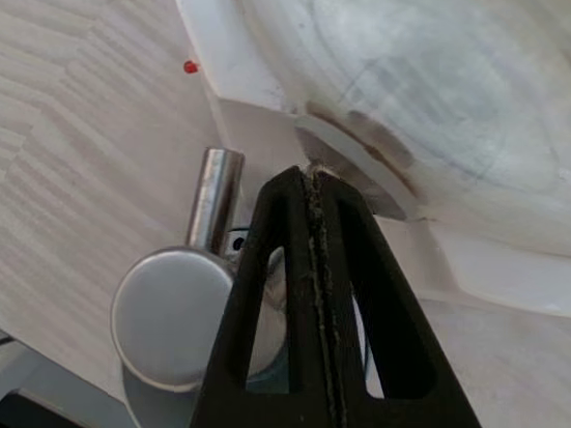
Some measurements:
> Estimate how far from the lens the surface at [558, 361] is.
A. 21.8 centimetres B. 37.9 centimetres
B
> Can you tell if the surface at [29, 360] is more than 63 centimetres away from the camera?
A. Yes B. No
A
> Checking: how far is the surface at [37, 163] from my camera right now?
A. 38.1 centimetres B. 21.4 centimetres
A
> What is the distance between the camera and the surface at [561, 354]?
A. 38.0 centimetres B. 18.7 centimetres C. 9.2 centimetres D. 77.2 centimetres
A
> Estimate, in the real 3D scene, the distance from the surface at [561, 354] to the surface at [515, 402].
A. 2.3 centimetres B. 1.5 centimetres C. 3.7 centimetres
C
